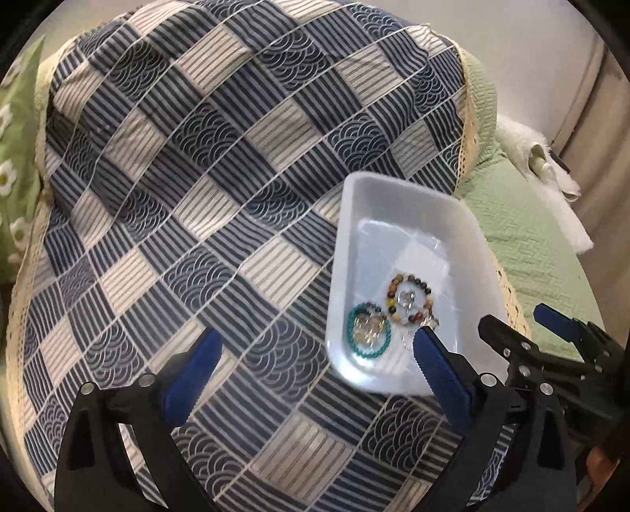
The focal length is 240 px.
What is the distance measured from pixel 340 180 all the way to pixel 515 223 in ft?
1.024

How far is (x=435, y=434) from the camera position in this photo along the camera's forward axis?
191 mm

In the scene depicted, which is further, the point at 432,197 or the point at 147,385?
the point at 432,197

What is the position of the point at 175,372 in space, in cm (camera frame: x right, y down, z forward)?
(-5.0, 4.0, 7.0)

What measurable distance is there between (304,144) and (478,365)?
14.08 inches

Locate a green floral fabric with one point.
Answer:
(12,130)

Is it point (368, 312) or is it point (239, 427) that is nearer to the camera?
point (239, 427)

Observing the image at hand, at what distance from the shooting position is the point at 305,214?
13.80 inches

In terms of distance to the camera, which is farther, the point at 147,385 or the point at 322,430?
the point at 322,430

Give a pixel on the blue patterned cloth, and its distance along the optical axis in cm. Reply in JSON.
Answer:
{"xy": [221, 166], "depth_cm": 28.8}

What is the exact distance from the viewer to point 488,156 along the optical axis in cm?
36.0

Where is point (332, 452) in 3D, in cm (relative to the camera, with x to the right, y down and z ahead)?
(1.8, 18.0, 17.7)

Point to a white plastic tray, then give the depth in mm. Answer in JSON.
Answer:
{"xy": [398, 189], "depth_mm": 331}

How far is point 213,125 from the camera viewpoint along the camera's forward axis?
250 millimetres

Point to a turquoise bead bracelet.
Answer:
[368, 335]

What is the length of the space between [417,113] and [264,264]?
0.313m

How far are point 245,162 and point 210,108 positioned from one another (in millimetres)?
89

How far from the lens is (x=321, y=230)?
1.112ft

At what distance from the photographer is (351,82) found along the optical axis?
25.4cm

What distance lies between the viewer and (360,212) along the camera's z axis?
35.2cm

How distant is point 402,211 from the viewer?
352mm

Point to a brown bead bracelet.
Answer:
(410, 295)
